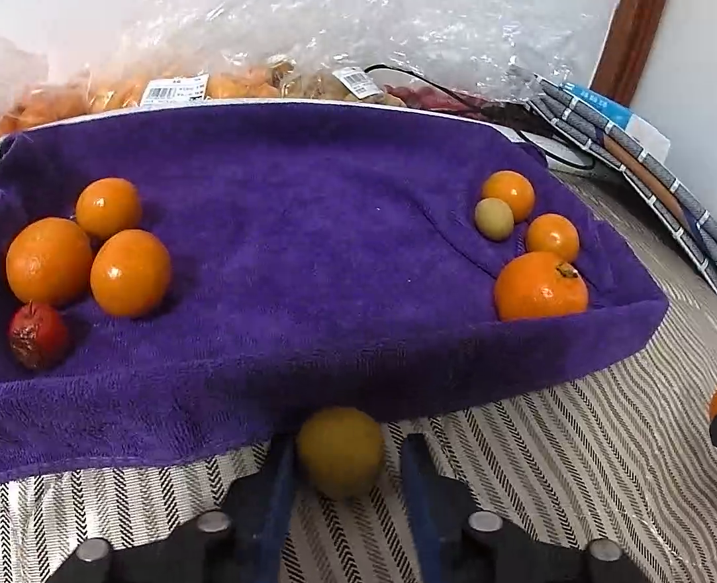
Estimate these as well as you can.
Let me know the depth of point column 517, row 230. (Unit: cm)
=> About 23.7cm from the camera.
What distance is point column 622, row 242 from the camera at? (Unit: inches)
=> Its depth is about 8.2in.
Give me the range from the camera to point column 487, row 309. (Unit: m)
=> Maybe 0.185m.
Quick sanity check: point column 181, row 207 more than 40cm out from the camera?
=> no
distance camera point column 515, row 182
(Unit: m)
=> Looks like 0.233m.
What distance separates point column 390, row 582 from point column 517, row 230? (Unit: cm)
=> approx 20.6cm
